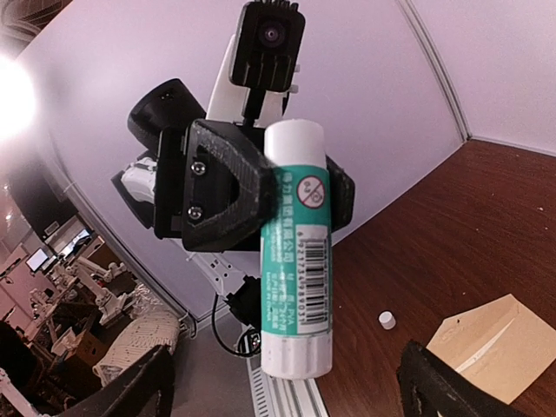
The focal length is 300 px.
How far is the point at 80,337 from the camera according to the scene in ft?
7.434

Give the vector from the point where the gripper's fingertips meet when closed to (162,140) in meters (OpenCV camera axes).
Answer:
(-0.068, -0.091, 0.060)

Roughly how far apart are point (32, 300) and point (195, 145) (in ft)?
12.762

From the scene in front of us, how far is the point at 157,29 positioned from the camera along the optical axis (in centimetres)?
56.3

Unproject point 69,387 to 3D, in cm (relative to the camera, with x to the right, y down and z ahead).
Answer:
(-207.4, 176.4, 197.7)

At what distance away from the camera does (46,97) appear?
1.766 feet

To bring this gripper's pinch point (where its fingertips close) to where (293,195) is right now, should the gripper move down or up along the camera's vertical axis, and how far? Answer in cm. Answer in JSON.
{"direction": "up", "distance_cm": 5.8}

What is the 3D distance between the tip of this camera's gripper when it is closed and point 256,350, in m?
0.558

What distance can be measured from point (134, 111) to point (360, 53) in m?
0.651

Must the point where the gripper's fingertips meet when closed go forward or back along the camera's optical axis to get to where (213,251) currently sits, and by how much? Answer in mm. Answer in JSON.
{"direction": "forward", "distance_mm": 43}

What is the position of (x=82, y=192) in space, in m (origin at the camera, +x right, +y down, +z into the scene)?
(-0.507, -0.036, 0.633)

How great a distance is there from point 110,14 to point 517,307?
3.255ft

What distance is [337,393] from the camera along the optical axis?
400mm

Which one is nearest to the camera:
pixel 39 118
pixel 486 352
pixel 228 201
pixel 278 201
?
pixel 278 201

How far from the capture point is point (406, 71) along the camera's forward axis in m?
0.714

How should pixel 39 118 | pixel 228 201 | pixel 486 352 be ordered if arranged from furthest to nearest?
pixel 39 118 → pixel 486 352 → pixel 228 201

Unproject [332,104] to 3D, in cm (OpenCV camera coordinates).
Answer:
(12.5, -25.4, 70.1)

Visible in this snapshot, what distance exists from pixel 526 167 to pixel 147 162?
0.776 metres

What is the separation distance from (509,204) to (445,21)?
19.19 inches

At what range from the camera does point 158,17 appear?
1.814ft

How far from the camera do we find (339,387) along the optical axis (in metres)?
0.408

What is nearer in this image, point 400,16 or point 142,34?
point 142,34

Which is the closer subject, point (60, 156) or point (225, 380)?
point (225, 380)

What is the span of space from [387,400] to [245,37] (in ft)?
1.491

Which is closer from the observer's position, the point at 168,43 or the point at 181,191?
the point at 181,191

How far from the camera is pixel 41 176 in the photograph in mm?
643

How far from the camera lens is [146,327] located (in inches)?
29.18
